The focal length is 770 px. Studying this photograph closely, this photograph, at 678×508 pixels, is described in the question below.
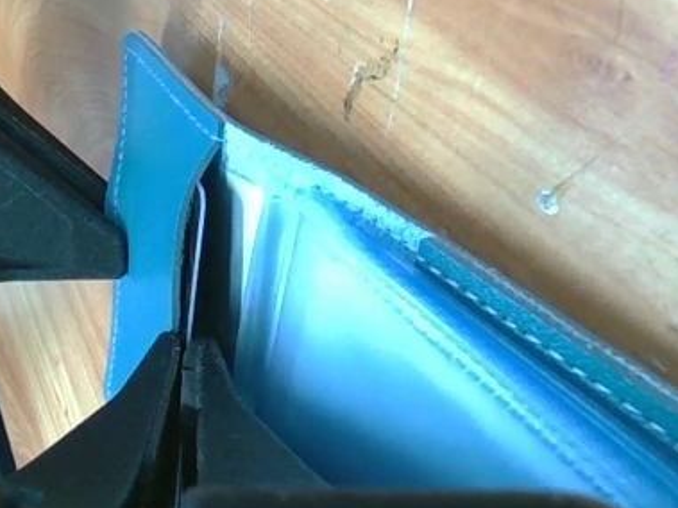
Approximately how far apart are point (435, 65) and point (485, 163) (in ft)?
0.052

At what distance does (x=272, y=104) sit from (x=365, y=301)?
0.158ft

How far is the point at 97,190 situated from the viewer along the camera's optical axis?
0.181m

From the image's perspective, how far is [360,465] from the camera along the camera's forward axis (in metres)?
0.109

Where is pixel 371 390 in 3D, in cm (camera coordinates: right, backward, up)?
(0.4, -10.7, -1.9)

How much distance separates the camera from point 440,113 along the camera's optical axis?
4.18 inches

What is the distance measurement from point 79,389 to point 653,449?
0.655ft

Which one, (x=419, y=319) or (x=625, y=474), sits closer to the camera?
(x=625, y=474)

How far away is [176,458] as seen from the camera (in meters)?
0.084

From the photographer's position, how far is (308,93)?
0.130 meters

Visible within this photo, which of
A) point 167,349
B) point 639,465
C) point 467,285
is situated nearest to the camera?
point 639,465

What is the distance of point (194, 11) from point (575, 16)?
0.308 ft

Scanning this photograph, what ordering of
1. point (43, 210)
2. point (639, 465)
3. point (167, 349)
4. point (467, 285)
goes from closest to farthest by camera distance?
1. point (639, 465)
2. point (467, 285)
3. point (167, 349)
4. point (43, 210)

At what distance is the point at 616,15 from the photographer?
0.281 ft

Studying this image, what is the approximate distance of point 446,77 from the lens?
0.105m

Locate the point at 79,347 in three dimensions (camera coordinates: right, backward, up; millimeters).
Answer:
(-83, -237, -30)

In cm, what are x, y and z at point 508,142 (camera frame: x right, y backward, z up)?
(2.0, -9.8, 1.4)

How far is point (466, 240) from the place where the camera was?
10.4cm

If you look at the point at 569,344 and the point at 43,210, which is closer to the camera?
the point at 569,344

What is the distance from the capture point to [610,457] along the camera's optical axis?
0.079m

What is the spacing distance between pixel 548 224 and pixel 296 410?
0.049 meters

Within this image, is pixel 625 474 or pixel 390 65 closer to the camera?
pixel 625 474
